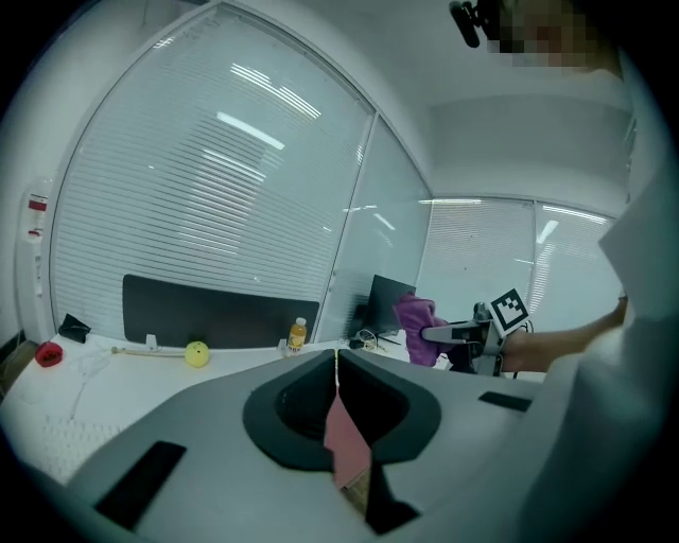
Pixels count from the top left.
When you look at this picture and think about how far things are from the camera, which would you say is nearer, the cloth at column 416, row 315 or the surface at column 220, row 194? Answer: cloth at column 416, row 315
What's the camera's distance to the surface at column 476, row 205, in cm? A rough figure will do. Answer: 132
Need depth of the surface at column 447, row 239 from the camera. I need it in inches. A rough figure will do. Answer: 60
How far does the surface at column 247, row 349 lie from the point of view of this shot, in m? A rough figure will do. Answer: 0.58
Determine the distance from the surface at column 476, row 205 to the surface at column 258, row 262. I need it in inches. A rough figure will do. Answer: 82
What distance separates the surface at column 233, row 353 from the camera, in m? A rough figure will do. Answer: 0.53
